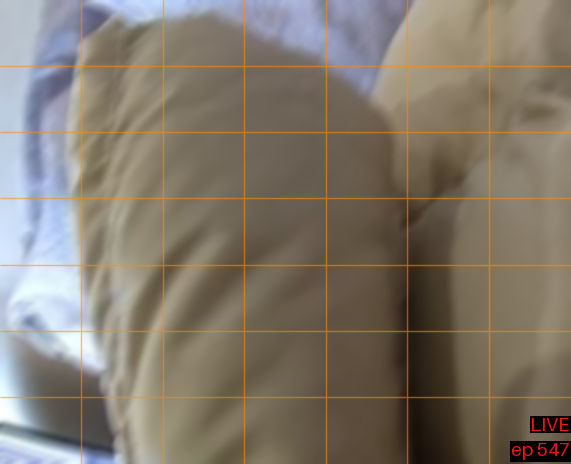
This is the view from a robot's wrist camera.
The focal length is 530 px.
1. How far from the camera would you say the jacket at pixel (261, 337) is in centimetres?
6.2 centimetres
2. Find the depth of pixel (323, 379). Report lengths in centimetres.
6.2 centimetres
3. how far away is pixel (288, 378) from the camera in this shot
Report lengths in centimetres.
6.1 centimetres
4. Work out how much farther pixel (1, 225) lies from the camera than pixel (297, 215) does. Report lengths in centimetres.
60.4 centimetres
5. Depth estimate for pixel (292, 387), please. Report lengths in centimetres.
6.0 centimetres
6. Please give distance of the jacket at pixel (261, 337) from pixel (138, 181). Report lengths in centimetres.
2.8 centimetres
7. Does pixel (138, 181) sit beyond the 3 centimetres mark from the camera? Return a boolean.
true
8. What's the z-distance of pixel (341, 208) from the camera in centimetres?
7.2 centimetres
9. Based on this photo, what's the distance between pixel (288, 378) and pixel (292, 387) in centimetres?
0.1 centimetres
